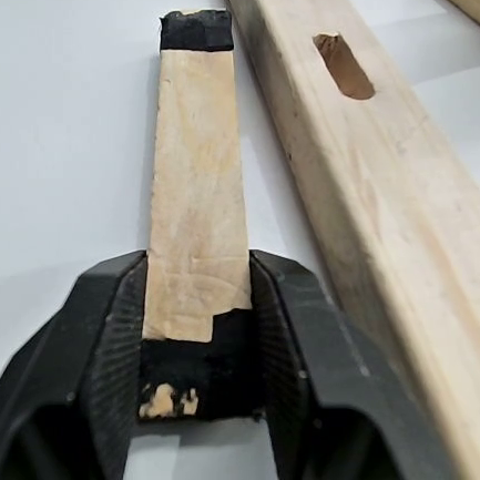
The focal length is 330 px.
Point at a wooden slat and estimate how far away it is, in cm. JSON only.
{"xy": [429, 274], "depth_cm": 8.4}
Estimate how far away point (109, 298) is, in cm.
6.8
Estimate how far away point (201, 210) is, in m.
0.102
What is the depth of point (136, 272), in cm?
8.4
